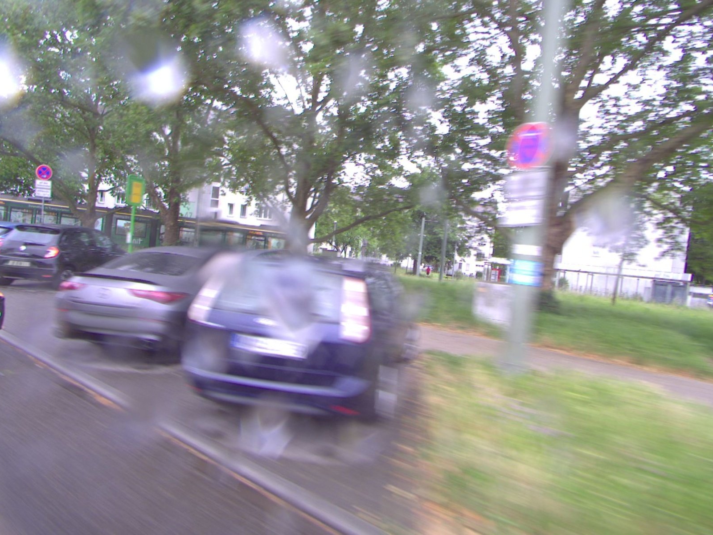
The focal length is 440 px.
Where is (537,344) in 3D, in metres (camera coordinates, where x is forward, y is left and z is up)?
(8.71, -3.69, -1.51)

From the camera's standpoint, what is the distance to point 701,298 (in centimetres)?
3842

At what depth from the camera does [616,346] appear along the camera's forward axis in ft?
26.8

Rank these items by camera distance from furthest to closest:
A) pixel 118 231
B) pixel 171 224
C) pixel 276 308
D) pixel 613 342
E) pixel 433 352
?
pixel 118 231 → pixel 171 224 → pixel 613 342 → pixel 433 352 → pixel 276 308

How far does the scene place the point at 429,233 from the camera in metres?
51.0

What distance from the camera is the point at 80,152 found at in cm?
3593

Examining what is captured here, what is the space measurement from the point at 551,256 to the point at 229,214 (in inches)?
1655

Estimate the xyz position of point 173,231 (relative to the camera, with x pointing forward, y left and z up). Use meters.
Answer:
(24.84, 9.95, 1.89)

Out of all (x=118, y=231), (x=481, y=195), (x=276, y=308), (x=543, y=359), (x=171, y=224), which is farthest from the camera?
(x=118, y=231)

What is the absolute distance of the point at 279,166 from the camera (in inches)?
676

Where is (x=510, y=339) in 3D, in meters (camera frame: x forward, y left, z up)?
(9.27, -3.34, -1.48)

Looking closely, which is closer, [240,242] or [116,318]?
[116,318]

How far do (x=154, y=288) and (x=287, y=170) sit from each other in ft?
40.0

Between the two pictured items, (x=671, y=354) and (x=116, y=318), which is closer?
(x=116, y=318)

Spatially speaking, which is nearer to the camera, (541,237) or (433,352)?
(541,237)

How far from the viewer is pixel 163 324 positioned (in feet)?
17.4

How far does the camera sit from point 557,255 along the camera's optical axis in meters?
12.1

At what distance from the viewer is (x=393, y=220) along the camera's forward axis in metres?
25.1

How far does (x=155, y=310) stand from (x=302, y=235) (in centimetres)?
1363

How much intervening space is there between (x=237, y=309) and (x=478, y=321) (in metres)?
7.45

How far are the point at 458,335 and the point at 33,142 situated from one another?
29.6 metres

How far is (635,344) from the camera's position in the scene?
8011 mm

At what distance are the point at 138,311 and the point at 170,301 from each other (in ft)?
1.23
